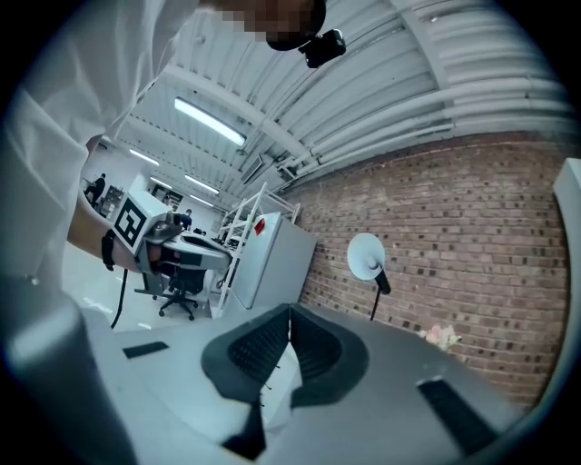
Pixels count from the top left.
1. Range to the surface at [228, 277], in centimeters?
139.6
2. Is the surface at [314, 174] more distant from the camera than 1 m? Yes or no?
yes
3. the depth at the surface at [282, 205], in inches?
74.0
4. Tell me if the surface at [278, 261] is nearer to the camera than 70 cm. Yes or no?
no
